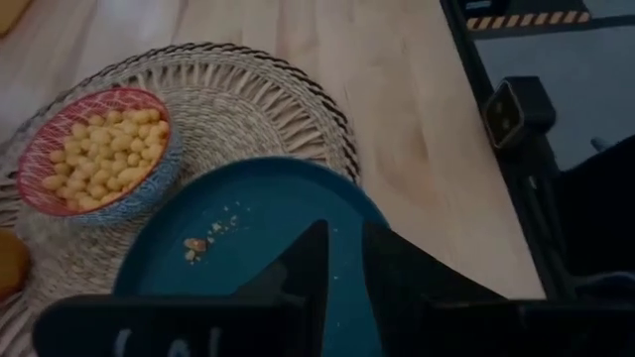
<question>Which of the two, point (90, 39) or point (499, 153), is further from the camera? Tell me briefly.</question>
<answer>Of the two, point (90, 39) and point (499, 153), the farther is point (90, 39).</answer>
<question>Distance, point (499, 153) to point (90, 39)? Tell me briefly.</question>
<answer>From point (499, 153) to point (90, 39) it is 51.8 cm.</answer>
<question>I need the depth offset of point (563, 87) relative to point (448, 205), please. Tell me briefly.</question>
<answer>The extra depth of point (563, 87) over point (448, 205) is 116.7 cm.</answer>
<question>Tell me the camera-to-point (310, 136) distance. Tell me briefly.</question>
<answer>Point (310, 136) sits 31.0 cm from the camera.</answer>
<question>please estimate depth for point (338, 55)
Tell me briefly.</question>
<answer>Point (338, 55) appears at a camera distance of 36.7 cm.</answer>
